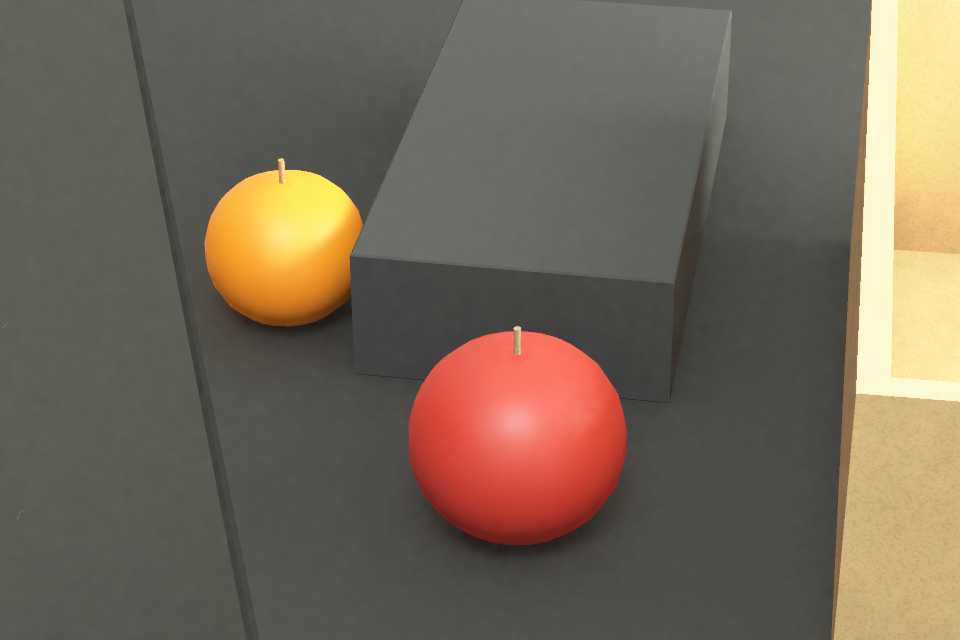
> Let me know the depth of the box at (549, 189).
96.3 centimetres.
> How far would I have to move to get from the box at (549, 189) to the surface at (437, 560) in a straight line?
18.4 centimetres.
> Tell me how far into the scene the surface at (906, 607) sits, measured from the camera.
76.2 centimetres.
> Report the point-to-point distance between the surface at (906, 607) and the surface at (923, 208).
29.0 centimetres.
> Report the depth value at the surface at (12, 127).
289.6 centimetres.
> Depth to the surface at (439, 211), please.
94.9 centimetres.
> Can you tell how far the surface at (437, 560) is from the camera?
84.9 centimetres.
> Please tell me whether the surface at (65, 138) or the surface at (923, 208) is farther from the camera.
The surface at (65, 138).
